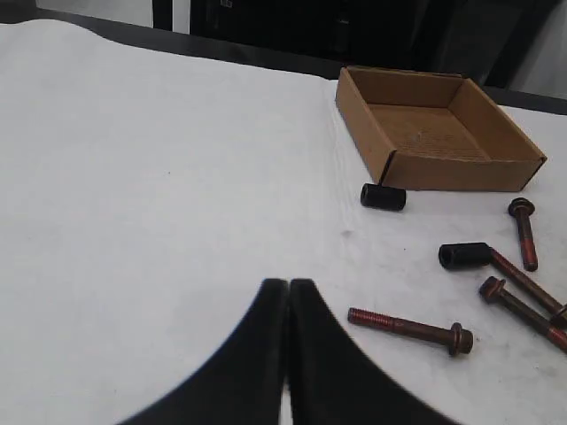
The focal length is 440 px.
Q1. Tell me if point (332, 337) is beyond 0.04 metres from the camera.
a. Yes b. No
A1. a

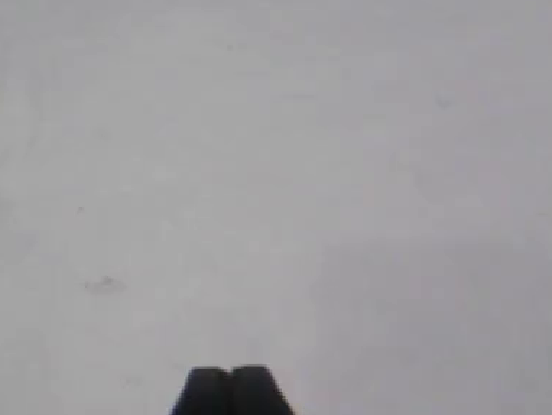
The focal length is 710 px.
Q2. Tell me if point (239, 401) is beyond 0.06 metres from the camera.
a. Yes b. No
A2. a

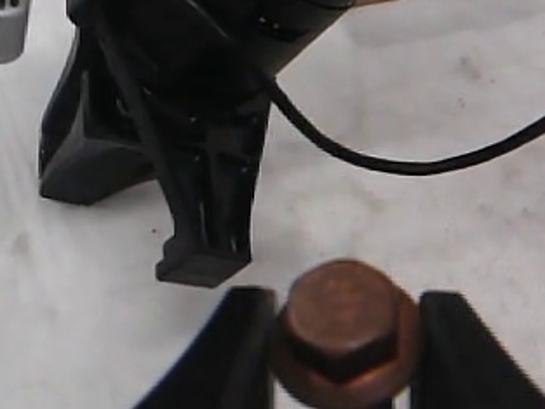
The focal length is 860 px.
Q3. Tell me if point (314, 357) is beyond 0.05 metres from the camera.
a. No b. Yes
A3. b

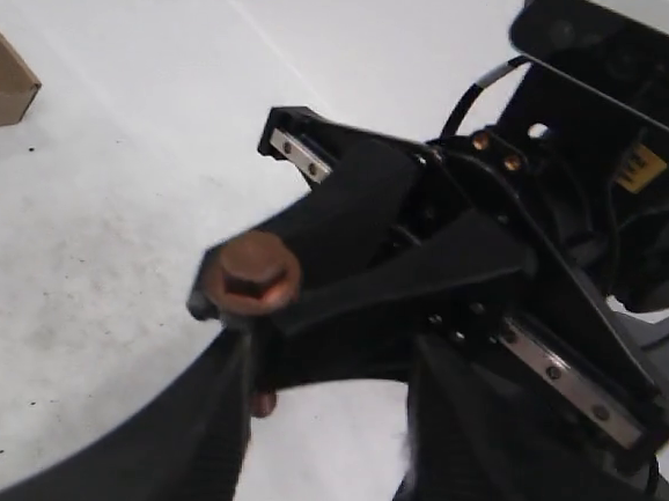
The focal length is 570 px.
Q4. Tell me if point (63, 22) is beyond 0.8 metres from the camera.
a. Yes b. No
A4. b

